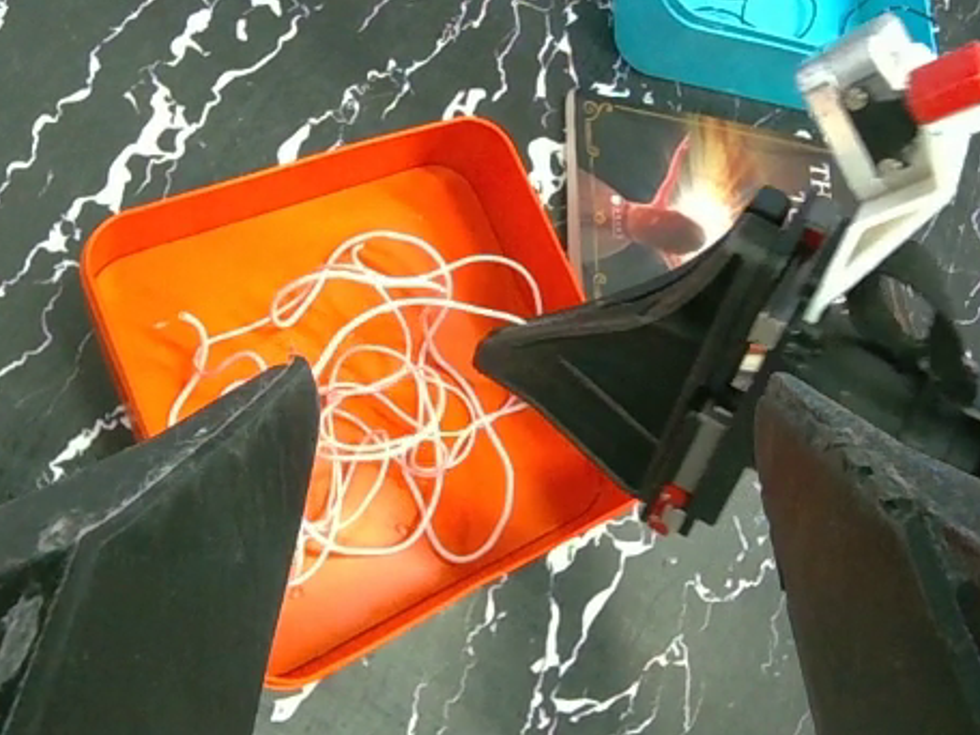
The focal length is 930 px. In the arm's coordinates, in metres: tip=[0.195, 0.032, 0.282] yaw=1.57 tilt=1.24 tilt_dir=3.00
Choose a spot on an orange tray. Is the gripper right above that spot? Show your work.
Orange tray: pixel (196, 252)
Where the gripper would land: (283, 509)
Gap right in the image ≈ -0.047 m
Gap up in the image ≈ 0.106 m
Image right, in the arm's axes = (cos(yaw), sin(yaw)) = (cos(1.57), sin(1.57)) = (0.001, 1.000)
Image up, in the arm's axes = (-sin(yaw), cos(yaw)) = (-1.000, 0.001)
Move = gap right * image right + gap up * image up = -0.047 * (0.001, 1.000) + 0.106 * (-1.000, 0.001) = (-0.106, -0.047) m
Goal = tip + move = (0.195, 0.032) + (-0.106, -0.047) = (0.089, -0.015) m
Length of the move = sqrt((-0.106)^2 + (-0.047)^2) = 0.116 m
Lined up (within 0.02 m)? 0.116 >= 0.02, so no
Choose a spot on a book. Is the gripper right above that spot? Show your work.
Book: pixel (671, 170)
Where the gripper would land: (283, 509)
Gap right in the image ≈ 0.187 m
Gap up in the image ≈ 0.183 m
Image right, in the arm's axes = (cos(yaw), sin(yaw)) = (cos(1.57), sin(1.57)) = (0.001, 1.000)
Image up, in the arm's axes = (-sin(yaw), cos(yaw)) = (-1.000, 0.001)
Move = gap right * image right + gap up * image up = 0.187 * (0.001, 1.000) + 0.183 * (-1.000, 0.001) = (-0.183, 0.187) m
Goal = tip + move = (0.195, 0.032) + (-0.183, 0.187) = (0.012, 0.219) m
Length of the move = sqrt((-0.183)^2 + 0.187^2) = 0.262 m
Lined up (within 0.02 m)? 0.262 >= 0.02, so no
